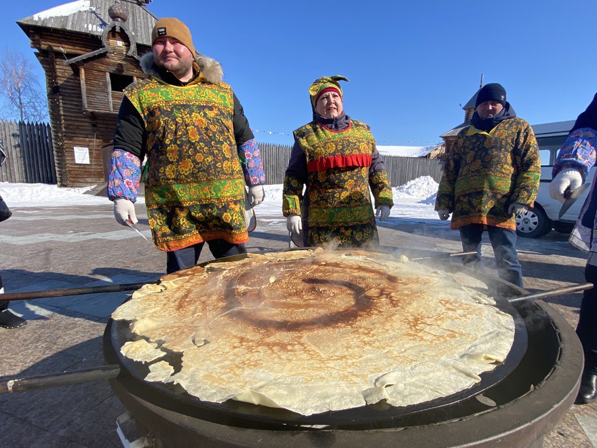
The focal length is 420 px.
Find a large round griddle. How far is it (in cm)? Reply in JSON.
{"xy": [288, 418], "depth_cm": 101.6}
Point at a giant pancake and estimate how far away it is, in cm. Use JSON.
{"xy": [317, 332], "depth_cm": 134.5}
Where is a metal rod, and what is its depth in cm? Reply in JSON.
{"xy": [65, 291], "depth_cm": 155.4}
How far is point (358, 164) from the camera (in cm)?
254.8
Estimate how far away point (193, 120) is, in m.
2.155
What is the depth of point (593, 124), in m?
1.892
